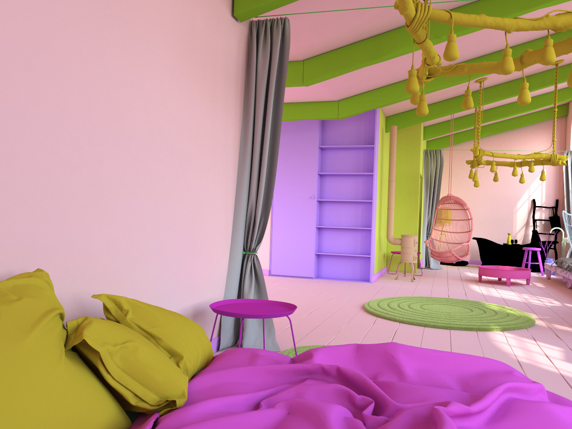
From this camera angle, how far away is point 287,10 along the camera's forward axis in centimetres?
461

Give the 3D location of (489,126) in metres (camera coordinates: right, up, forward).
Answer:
(5.25, 2.41, 12.76)

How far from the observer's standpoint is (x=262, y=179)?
4.13 m

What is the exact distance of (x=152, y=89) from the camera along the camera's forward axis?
9.65 ft

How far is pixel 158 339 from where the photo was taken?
85.6 inches

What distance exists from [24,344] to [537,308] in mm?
6395

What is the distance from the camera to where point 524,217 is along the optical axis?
41.5 ft

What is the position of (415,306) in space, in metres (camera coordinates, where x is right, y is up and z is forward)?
(1.56, -1.03, 5.94)

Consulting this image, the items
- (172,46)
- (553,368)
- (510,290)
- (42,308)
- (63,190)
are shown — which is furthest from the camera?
(510,290)

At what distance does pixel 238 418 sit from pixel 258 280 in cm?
258

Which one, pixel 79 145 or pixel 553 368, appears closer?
pixel 79 145

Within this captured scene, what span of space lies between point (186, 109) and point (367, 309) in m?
3.43

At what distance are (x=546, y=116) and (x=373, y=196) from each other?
6738mm

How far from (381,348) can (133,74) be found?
6.45ft

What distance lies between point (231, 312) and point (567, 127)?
12.0 m

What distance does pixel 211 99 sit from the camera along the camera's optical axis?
367cm

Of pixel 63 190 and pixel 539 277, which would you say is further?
pixel 539 277

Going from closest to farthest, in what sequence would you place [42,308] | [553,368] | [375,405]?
[42,308] < [375,405] < [553,368]

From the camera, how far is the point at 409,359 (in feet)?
7.31

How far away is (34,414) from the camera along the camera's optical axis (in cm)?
137

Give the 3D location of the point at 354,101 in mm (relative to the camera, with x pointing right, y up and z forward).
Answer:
(1075, 1851, 7717)

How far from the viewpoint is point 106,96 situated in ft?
8.37
